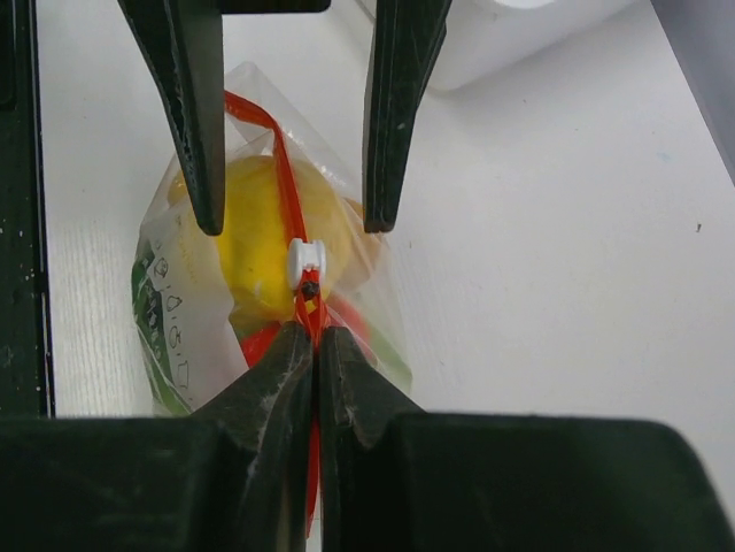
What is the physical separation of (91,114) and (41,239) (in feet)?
0.396

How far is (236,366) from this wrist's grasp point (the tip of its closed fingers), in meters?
0.037

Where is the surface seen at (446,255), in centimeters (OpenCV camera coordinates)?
(7.1, -1.8, 46.1)

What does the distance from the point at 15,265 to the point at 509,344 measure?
1.357ft

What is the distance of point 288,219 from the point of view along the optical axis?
165 millimetres

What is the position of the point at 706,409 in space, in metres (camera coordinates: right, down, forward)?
(0.313, 0.124, 0.484)

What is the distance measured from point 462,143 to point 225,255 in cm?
38.4

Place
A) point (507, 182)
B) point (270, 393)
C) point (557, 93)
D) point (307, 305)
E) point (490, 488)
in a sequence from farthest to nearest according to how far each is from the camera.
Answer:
point (557, 93), point (507, 182), point (307, 305), point (270, 393), point (490, 488)

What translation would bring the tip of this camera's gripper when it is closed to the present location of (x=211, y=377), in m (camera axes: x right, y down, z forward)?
(-0.041, 0.020, 0.028)

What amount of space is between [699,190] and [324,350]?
1.918 feet

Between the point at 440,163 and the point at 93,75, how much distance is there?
1.085ft

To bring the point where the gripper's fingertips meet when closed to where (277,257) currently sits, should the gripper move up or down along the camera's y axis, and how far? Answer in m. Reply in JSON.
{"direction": "up", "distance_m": 0.024}

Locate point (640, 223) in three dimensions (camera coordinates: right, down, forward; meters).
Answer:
(0.278, -0.054, 0.530)

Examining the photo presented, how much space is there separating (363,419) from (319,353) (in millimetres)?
51

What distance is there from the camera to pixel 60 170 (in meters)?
0.390

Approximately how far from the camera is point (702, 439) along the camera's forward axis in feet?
1.554

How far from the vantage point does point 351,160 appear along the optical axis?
1.520ft

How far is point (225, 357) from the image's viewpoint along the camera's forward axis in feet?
0.559

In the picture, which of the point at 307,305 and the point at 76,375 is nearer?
the point at 307,305

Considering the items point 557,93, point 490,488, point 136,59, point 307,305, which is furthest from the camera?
point 557,93

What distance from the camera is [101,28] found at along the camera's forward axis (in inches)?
17.20

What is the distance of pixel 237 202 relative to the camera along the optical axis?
17.2cm

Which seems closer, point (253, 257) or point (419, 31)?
point (419, 31)

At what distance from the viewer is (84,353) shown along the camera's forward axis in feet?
1.169

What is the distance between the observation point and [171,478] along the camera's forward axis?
0.112 feet

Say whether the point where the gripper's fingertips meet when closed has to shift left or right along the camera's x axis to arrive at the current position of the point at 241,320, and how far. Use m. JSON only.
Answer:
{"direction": "left", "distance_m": 0.027}

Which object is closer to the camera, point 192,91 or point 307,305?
point 192,91
